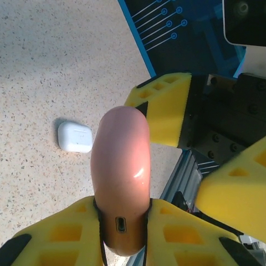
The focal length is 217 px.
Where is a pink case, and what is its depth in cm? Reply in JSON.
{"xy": [120, 161], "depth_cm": 6.7}
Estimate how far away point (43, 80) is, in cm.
31.9
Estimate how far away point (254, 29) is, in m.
0.121
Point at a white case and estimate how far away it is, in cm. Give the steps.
Pixel: (75, 137)
Endpoints: (74, 152), (75, 122)
Size in the image = √((75 - 74)² + (152 - 122)²) = 30 px
Physical size ≈ 4.3 cm
Depth = focal length × physical size / size in the image = 217 × 4.3 / 30 = 31.1 cm
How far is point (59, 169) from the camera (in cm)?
30.1
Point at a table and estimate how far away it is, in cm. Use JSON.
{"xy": [0, 66], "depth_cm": 27.0}
